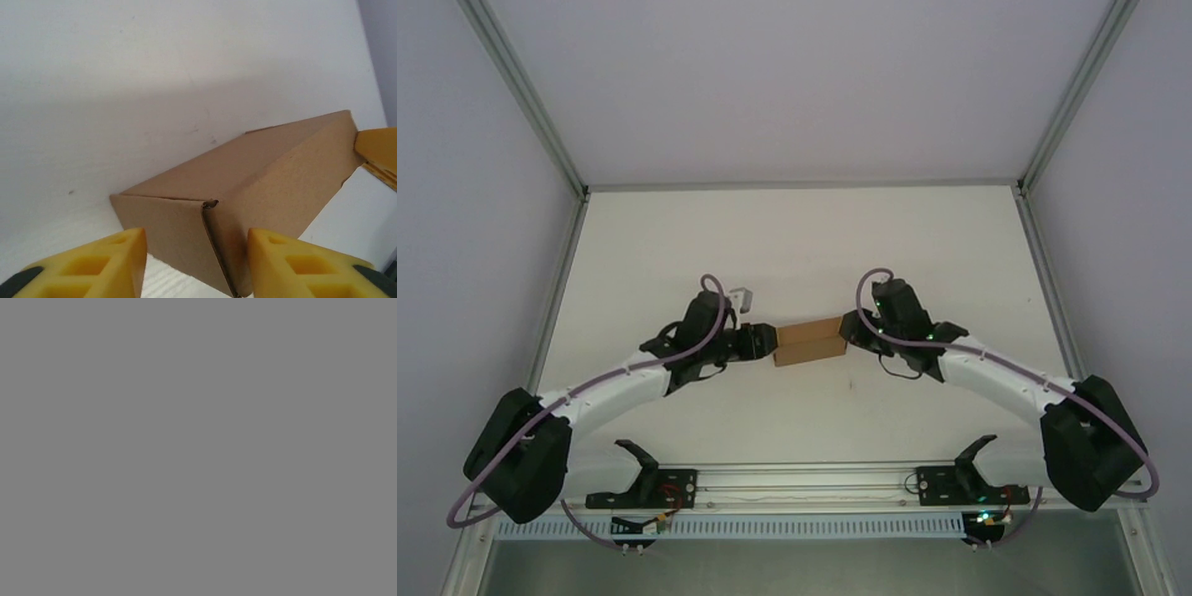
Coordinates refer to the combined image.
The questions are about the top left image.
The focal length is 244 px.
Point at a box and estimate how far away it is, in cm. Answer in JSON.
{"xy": [260, 180], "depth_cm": 10.4}
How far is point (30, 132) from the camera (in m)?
0.144
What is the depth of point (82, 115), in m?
0.163
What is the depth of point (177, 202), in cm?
9.9
